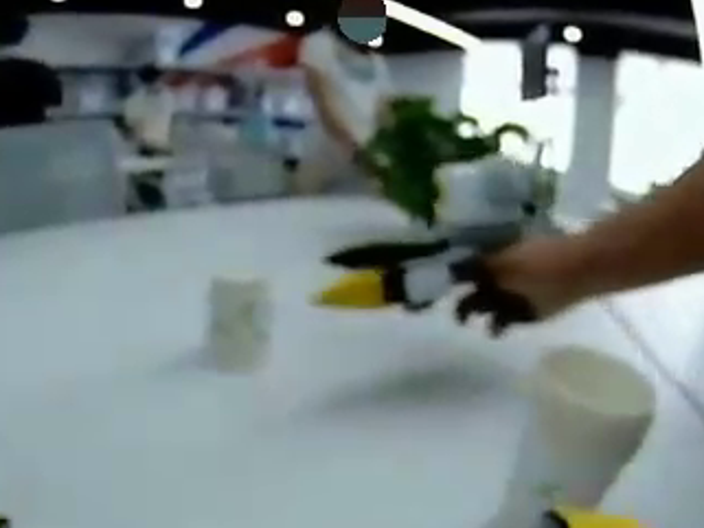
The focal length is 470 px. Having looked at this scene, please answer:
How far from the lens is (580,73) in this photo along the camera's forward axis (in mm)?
4900

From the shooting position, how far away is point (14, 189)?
0.852 m

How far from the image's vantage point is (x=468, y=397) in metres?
0.394

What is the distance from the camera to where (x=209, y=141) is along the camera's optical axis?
9.792 ft

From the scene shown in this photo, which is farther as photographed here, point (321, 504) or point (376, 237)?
point (376, 237)

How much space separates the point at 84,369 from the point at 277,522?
0.810ft

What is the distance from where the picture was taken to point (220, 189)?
9.352 feet

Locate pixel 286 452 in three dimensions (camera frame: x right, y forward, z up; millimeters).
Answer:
(-42, 296, -127)

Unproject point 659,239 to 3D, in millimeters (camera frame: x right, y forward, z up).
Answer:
(254, 323, 28)

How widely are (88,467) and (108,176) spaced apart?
0.970 m

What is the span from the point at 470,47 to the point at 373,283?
21.339 feet

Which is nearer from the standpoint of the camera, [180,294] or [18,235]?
[180,294]

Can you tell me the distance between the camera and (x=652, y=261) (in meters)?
0.328

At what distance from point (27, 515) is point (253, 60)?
249.86 inches

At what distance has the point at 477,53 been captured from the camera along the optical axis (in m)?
5.802

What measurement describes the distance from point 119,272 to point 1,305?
0.631 feet

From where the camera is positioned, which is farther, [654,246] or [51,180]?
[51,180]

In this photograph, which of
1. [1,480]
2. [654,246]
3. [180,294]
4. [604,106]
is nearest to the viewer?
[1,480]

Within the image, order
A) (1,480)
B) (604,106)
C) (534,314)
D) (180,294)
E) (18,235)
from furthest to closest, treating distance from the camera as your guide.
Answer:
(604,106)
(18,235)
(180,294)
(534,314)
(1,480)

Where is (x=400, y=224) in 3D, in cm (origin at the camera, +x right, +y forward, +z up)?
(12.3, 117.7, 10.0)

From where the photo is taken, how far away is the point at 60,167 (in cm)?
93.7

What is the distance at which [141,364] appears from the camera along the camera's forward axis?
1.270 ft

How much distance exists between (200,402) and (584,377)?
0.277 meters
